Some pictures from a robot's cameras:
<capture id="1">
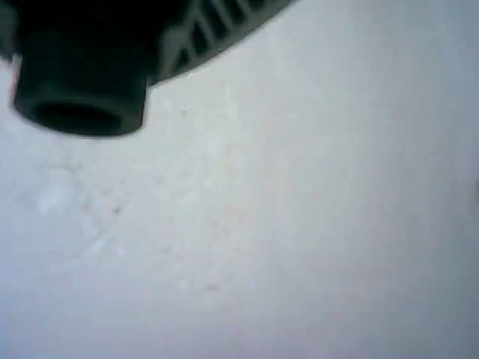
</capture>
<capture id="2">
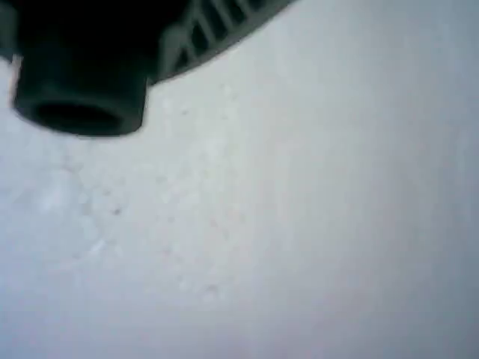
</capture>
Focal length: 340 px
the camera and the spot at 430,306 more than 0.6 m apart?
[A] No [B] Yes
[A] No
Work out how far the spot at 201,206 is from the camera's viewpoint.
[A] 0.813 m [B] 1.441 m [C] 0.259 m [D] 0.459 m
[C] 0.259 m
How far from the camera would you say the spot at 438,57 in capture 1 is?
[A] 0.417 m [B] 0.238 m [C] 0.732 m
[B] 0.238 m
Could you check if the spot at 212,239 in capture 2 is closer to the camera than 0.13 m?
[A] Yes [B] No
[B] No
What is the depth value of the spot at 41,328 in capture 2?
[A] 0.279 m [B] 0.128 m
[A] 0.279 m
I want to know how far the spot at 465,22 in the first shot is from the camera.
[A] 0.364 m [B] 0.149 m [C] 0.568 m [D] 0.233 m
[D] 0.233 m
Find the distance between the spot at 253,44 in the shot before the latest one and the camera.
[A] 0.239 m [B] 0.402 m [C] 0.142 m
[A] 0.239 m
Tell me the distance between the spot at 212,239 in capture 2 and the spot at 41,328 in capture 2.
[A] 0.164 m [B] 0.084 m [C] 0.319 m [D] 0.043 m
[A] 0.164 m
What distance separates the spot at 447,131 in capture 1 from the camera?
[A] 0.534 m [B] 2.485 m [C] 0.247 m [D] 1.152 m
[C] 0.247 m
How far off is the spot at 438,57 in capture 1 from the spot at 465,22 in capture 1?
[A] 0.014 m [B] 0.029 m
[B] 0.029 m
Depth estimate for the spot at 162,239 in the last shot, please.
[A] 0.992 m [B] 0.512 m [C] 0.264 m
[C] 0.264 m
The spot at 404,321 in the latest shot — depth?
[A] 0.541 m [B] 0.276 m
[B] 0.276 m
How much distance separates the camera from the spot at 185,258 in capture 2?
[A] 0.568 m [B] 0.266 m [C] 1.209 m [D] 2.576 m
[B] 0.266 m
